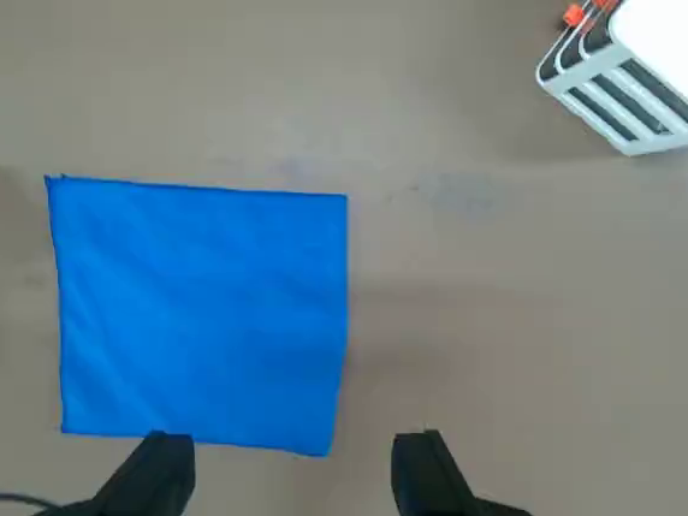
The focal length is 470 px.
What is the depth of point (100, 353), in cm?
61.8
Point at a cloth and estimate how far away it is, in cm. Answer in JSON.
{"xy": [203, 295], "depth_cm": 60.3}
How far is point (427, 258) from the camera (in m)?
0.601
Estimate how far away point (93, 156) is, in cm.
57.8
